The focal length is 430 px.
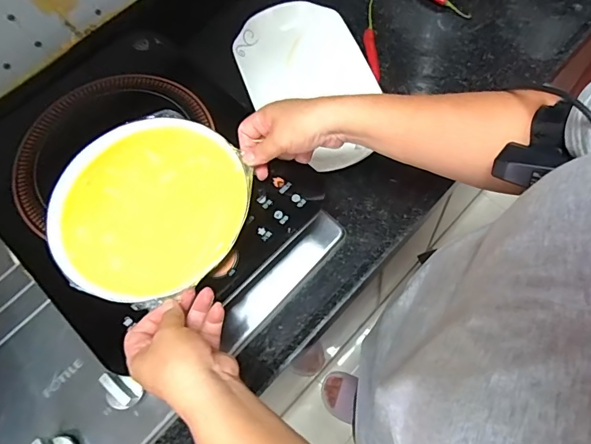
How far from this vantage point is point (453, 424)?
0.639ft

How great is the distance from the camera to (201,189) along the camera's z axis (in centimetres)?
47.4

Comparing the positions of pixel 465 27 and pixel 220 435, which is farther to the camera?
pixel 465 27

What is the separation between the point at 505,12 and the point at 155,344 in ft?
2.260

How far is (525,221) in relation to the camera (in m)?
0.229

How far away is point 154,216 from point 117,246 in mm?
44

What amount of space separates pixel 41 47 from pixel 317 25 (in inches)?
15.39

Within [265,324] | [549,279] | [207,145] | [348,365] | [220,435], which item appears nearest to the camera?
[549,279]

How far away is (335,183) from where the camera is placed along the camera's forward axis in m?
0.591

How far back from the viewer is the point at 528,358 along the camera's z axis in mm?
185

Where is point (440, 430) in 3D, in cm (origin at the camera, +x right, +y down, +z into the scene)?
(7.0, 10.1, 20.0)

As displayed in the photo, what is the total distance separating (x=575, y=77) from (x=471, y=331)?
139.4 cm

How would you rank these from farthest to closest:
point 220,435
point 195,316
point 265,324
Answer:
point 265,324, point 195,316, point 220,435

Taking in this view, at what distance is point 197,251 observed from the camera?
0.454 metres

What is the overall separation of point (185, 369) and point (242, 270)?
0.136 meters

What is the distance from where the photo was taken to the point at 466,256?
323 millimetres

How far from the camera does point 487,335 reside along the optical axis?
21.2 centimetres

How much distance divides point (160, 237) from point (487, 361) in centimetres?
35.3

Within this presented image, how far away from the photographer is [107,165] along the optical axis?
0.491 meters

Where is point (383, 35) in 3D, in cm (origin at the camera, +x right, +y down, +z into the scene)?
(14.3, -30.1, 67.4)

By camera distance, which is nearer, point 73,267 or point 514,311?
point 514,311

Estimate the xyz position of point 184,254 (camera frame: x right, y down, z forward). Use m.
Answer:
(-0.108, 0.033, 0.455)

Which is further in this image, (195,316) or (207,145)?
(207,145)
